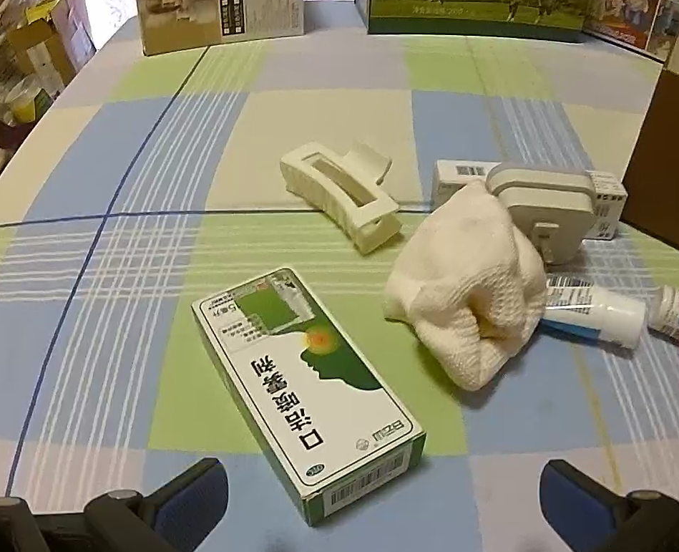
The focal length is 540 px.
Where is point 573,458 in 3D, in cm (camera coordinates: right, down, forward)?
(10.8, 8.3, 22.1)

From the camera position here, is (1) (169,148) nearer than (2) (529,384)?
No

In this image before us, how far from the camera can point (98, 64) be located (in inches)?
21.12

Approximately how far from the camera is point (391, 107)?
444mm

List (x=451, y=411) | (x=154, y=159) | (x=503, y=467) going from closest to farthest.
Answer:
(x=503, y=467), (x=451, y=411), (x=154, y=159)

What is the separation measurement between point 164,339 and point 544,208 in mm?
214

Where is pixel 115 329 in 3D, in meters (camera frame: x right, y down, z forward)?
(-0.125, 0.027, 0.279)

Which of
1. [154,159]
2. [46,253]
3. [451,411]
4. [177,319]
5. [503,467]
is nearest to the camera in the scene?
[503,467]

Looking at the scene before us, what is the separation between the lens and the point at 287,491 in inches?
8.23

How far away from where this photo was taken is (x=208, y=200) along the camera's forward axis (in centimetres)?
35.7

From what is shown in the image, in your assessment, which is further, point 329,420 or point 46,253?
point 46,253

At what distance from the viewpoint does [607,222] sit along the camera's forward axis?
0.322 meters

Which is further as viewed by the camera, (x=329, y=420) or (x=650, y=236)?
(x=650, y=236)

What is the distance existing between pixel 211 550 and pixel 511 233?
19.3cm

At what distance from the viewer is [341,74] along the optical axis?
491 mm

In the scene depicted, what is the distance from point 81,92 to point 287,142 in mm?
260

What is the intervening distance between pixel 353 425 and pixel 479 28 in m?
0.535

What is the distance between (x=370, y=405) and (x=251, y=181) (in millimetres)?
214

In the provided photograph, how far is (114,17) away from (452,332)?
157.4 centimetres

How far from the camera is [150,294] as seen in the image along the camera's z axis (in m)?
0.298

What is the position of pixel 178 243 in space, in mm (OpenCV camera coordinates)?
(-101, -22, 327)

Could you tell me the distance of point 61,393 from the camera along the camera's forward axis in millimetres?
249

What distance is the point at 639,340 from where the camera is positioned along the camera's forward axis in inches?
10.60
